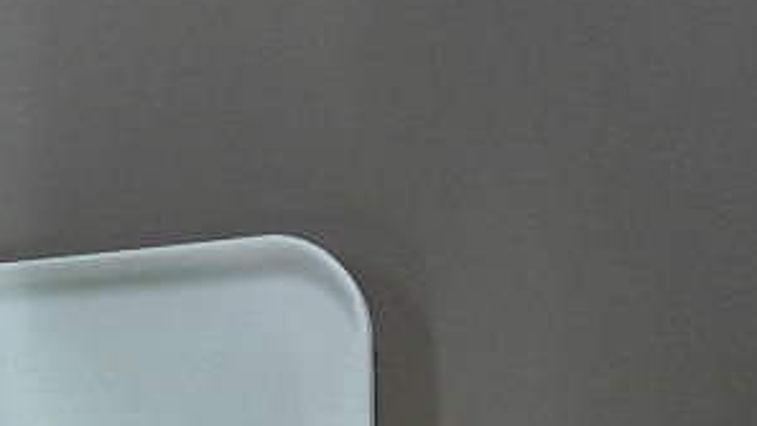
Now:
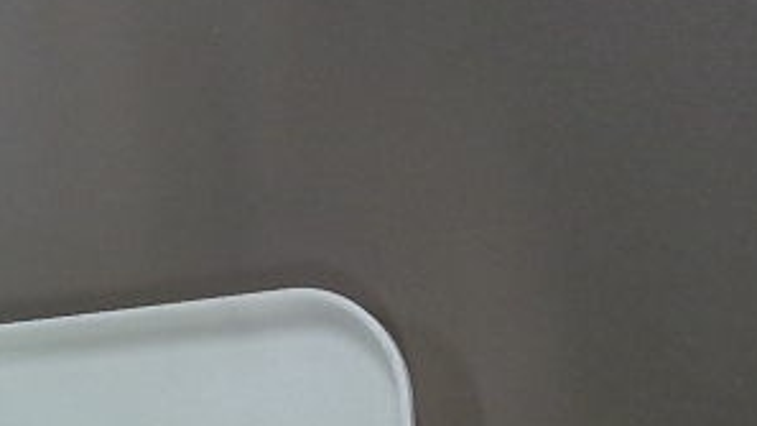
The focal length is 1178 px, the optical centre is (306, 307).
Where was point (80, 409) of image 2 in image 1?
[69, 345]
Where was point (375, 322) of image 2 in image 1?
[341, 268]
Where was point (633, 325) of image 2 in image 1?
[575, 275]
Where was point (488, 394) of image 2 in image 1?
[441, 336]
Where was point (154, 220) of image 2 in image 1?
[146, 172]
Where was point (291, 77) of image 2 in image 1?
[279, 44]
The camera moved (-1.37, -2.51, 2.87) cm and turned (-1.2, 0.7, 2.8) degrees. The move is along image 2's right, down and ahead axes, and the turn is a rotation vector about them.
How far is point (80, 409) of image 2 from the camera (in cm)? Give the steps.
Match in image 1: (69, 345)
Lens distortion: small
With the camera's turn undone = (69, 345) rotated by (1.2, -0.7, -2.8) degrees = (56, 332)
Parallax in y = 332 - 409 = -77 px
Pixels from centre = 332 - 307 = 25 px
Depth = (focal length · move down - pixels from centre · move ahead) / parallax = (1178 · (-2.51) - 25 · 2.87) / (-77) = (-2956.78 - 71.75) / (-77) = -3028.53 / (-77) = 39.3 cm
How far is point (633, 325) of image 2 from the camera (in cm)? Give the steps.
Match in image 1: (575, 275)
Lens distortion: small
With the camera's turn undone = (575, 275) rotated by (1.2, -0.7, -2.8) degrees = (558, 238)
Parallax in y = 238 - 325 = -87 px
Pixels from centre = 238 - 307 = -69 px
Depth = (focal length · move down - pixels from centre · move ahead) / parallax = (1178 · (-2.51) - (-69) · 2.87) / (-87) = (-2956.78 - (-198.03)) / (-87) = -2758.75 / (-87) = 31.7 cm
